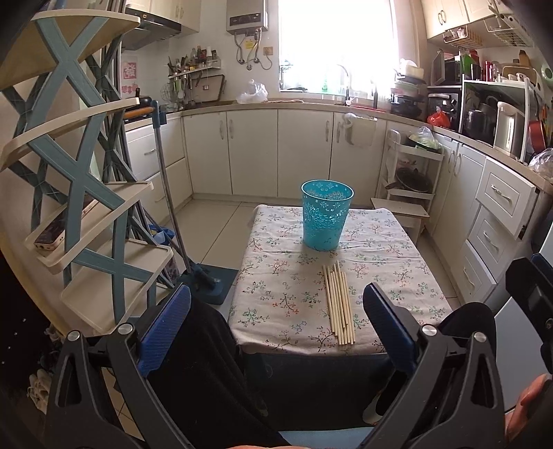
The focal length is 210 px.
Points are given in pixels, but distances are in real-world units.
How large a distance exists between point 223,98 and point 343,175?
1.331 metres

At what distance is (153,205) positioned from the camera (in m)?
1.257

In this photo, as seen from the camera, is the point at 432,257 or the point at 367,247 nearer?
the point at 367,247

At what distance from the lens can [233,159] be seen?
5.055ft

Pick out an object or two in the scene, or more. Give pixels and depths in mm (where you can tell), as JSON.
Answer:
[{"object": "blue-and-cream shelf rack", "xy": [80, 193]}, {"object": "bright window", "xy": [335, 45]}, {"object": "mop", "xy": [173, 221], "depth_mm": 676}, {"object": "turquoise perforated basket", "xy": [327, 214], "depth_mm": 496}, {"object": "flowered tablecloth", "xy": [287, 301], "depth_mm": 422}]

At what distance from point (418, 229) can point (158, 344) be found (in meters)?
1.415

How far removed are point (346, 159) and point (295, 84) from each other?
0.928 metres

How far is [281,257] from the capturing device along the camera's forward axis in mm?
543

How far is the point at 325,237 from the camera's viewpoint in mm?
538

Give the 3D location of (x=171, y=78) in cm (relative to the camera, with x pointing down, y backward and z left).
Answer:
(-142.2, -153.0, 101.2)

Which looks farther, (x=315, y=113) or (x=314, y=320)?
(x=315, y=113)

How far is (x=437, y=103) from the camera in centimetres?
114.5

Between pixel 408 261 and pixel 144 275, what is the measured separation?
647 mm

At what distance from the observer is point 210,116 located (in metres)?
1.373

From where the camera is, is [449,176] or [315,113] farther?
[315,113]

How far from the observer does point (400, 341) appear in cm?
6.7

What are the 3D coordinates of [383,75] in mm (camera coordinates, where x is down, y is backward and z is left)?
(-1366, -1405, -996)

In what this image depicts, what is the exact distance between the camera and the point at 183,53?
143.1 centimetres
